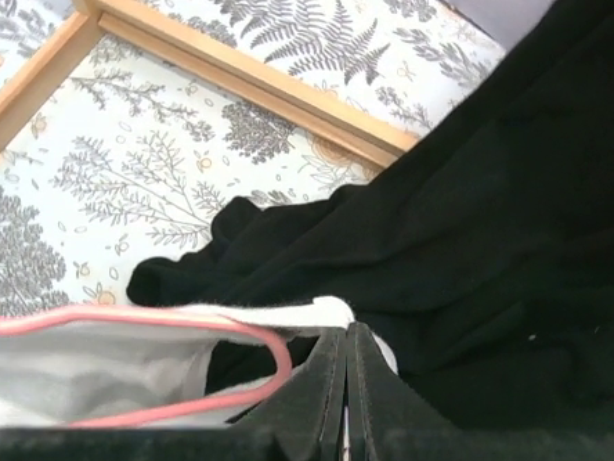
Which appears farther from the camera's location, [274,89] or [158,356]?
[274,89]

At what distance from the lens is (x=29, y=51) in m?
0.43

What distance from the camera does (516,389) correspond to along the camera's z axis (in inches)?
8.68

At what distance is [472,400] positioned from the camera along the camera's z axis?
23.3 centimetres

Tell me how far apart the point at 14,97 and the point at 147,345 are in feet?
0.90

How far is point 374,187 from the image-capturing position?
32.4 cm

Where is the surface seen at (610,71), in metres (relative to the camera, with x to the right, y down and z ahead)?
(0.138, -0.073, 0.240)

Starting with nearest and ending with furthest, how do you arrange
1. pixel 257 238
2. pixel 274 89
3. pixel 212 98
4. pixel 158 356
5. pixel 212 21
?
pixel 158 356, pixel 257 238, pixel 274 89, pixel 212 98, pixel 212 21

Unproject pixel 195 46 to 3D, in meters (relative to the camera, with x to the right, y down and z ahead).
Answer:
(-0.076, -0.127, 0.393)

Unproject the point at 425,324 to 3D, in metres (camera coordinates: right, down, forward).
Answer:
(0.064, 0.051, 0.286)

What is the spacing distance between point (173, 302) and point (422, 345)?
144 mm

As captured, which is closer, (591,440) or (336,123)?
(591,440)

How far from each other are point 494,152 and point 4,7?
38.3 centimetres

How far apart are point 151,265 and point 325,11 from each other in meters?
0.27

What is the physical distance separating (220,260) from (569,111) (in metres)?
0.21

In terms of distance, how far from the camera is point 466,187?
28.9cm

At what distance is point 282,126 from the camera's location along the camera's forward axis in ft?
1.39

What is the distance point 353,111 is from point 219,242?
0.13m

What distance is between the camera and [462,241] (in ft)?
0.95

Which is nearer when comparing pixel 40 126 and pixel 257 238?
pixel 257 238

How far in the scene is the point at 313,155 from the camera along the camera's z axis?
41.5 cm

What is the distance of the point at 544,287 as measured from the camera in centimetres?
25.0

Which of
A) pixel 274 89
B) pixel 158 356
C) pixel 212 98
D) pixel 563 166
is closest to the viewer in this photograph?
pixel 158 356
